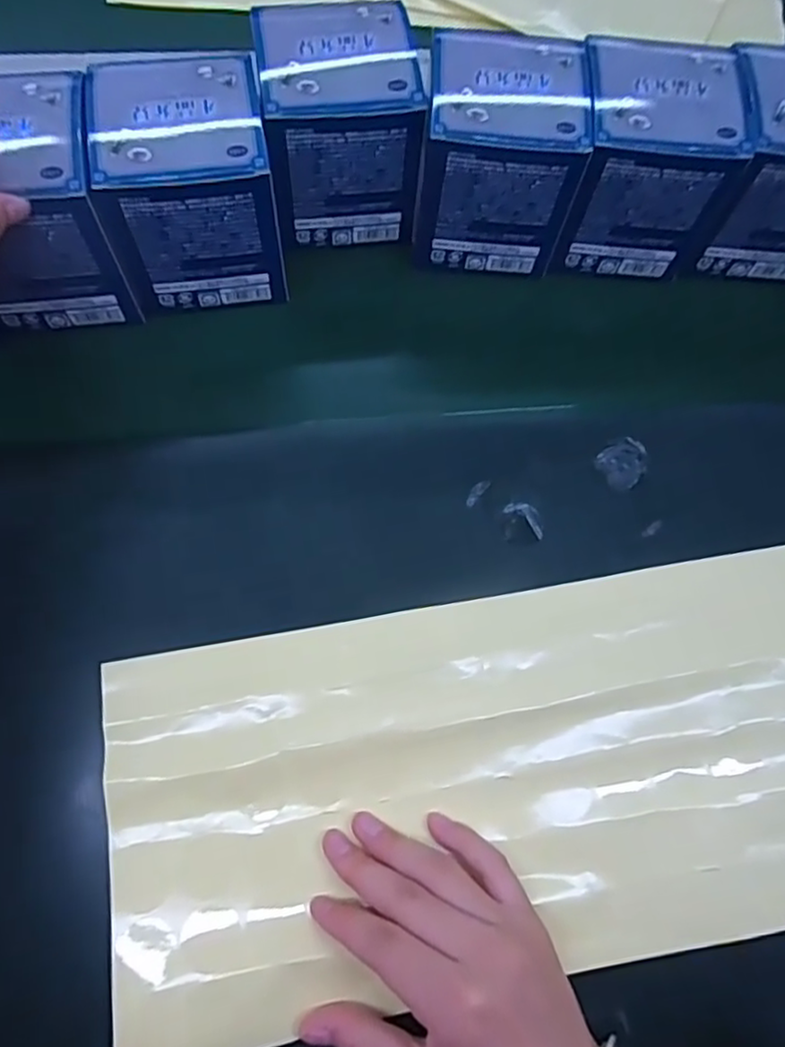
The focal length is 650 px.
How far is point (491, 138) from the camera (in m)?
0.323
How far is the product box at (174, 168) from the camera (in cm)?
34.6
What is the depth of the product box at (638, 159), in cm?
36.7
